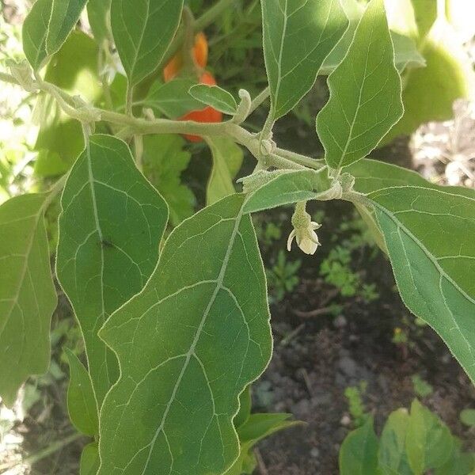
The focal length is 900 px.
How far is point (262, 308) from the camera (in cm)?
38.5
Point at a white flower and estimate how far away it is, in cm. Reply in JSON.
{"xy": [305, 237], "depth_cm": 39.5}
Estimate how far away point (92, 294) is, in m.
0.435
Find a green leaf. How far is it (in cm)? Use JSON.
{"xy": [106, 242], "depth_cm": 44.0}
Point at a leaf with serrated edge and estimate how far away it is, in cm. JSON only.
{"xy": [191, 342], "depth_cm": 38.4}
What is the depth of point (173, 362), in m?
0.382
